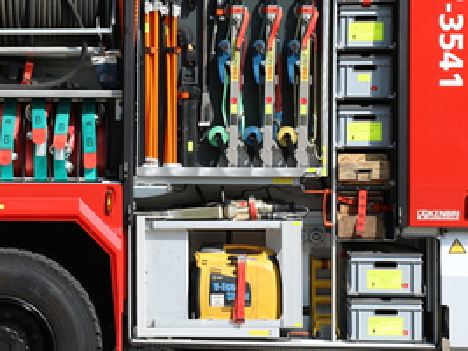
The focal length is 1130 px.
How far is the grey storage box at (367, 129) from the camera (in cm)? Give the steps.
Edges: (336, 126), (391, 126)
Physical size: about 31.3 cm
Size in the image = 391 - 336 = 55 px
Distance = focal length * physical size / size in the image = 1130 * 31.3 / 55 = 643.1 cm
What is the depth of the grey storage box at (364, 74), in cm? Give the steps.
Edges: (336, 77), (392, 77)
Physical size: about 31.5 cm
Size in the image = 392 - 336 = 56 px
Distance = focal length * physical size / size in the image = 1130 * 31.5 / 56 = 635.6 cm
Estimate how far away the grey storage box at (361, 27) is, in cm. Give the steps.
Edges: (337, 27), (392, 27)
Physical size: about 31.5 cm
Size in the image = 392 - 337 = 55 px
Distance = focal length * physical size / size in the image = 1130 * 31.5 / 55 = 647.2 cm
